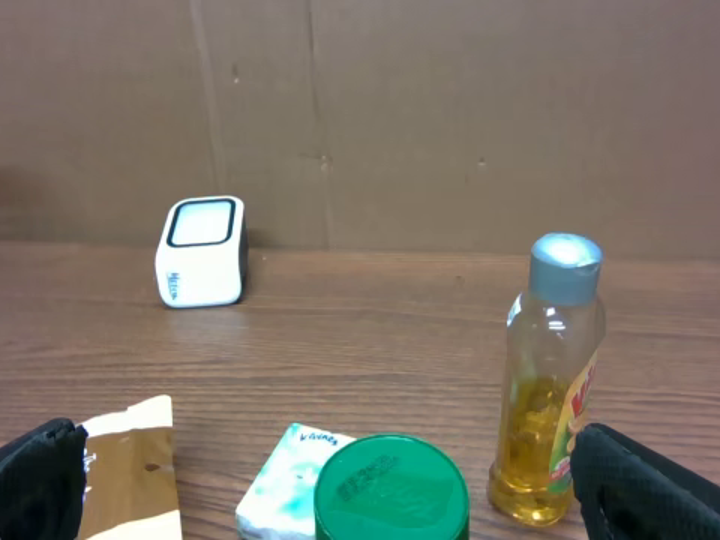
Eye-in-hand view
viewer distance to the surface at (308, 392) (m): 0.39
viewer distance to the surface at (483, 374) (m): 0.41
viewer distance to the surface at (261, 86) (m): 0.58
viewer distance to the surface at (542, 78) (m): 0.52
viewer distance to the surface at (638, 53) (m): 0.50
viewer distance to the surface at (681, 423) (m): 0.35
